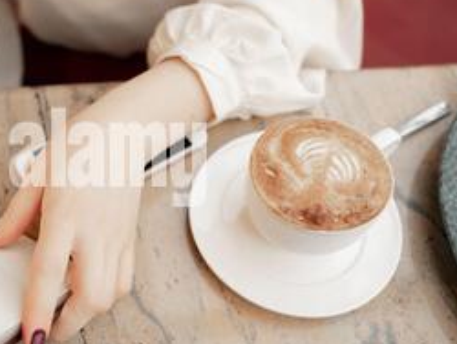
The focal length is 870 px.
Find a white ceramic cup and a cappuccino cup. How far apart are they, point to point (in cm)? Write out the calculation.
White ceramic cup: pixel (304, 235), depth ≈ 58.1 cm
Cappuccino cup: pixel (317, 185), depth ≈ 59.0 cm
Gap across the image ≈ 3.5 cm
Depth gap = 59.0 − 58.1 = 0.9 cm
Total distance = √(gap across the image² + depth gap²) = √(3.5² + 0.9²) = 3.6 cm
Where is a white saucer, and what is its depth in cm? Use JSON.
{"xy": [278, 264], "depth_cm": 62.2}
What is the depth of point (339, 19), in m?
0.754
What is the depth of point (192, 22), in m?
0.703
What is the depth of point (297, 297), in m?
0.608
